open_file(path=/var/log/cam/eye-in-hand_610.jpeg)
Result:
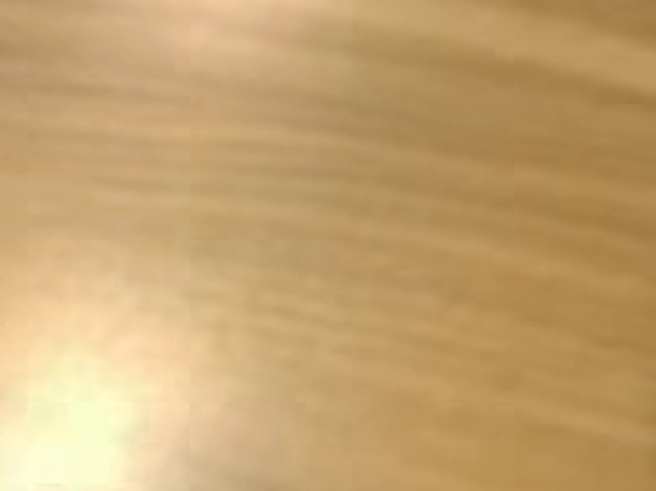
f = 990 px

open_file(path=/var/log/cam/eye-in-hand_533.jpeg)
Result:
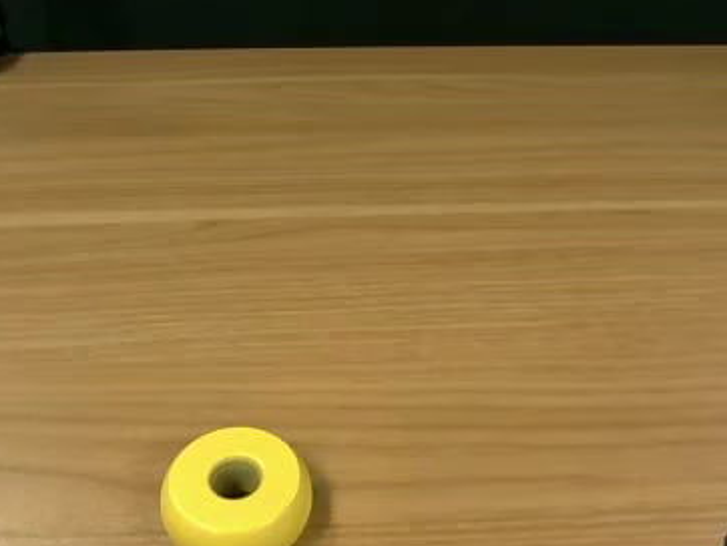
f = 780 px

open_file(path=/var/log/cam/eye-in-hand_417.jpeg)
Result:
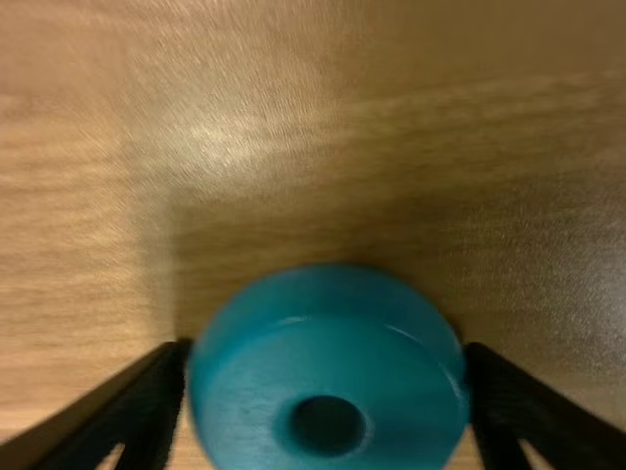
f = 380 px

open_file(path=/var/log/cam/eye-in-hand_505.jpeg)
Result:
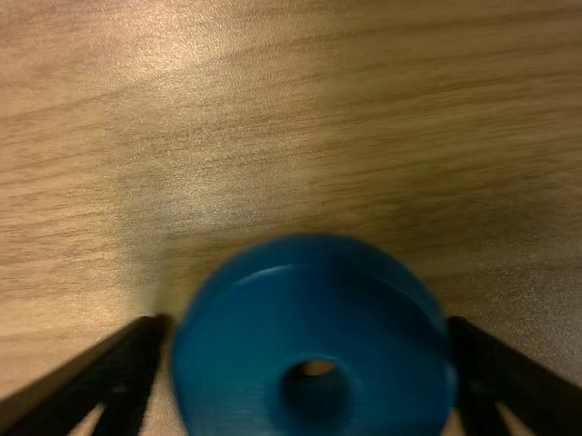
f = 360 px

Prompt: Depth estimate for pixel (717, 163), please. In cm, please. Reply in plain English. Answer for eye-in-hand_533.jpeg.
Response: Its depth is about 46.5 centimetres.

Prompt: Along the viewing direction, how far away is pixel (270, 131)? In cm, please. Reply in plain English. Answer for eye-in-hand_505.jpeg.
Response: Its depth is about 8.3 centimetres.

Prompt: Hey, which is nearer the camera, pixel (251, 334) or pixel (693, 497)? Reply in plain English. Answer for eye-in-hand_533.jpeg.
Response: I'd say pixel (693, 497).

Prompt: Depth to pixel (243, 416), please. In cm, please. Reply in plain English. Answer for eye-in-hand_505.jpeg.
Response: 7.9 centimetres from the camera.

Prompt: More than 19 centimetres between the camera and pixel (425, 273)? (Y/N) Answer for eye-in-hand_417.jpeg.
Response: N.

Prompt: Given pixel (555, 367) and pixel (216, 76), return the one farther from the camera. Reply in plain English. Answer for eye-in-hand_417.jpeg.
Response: Pixel (555, 367) is farther.

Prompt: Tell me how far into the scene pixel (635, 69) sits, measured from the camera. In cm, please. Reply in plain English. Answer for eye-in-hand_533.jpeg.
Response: The depth is 57.5 centimetres.

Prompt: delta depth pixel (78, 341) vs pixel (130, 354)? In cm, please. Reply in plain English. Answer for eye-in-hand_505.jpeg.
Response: It's 2.8 centimetres farther away.

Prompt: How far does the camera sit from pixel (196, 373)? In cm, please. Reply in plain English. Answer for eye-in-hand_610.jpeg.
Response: It's about 28.1 centimetres away.

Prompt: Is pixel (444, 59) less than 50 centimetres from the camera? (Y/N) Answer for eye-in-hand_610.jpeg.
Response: Y.

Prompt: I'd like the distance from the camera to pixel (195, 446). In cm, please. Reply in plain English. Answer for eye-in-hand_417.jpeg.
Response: Roughly 11.0 centimetres from the viewpoint.

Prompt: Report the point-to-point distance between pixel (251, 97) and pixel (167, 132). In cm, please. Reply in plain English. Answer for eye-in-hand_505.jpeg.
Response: Roughly 2.1 centimetres in a straight line.

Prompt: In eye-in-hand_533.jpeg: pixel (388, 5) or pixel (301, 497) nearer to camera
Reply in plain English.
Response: The nearer one is pixel (301, 497).

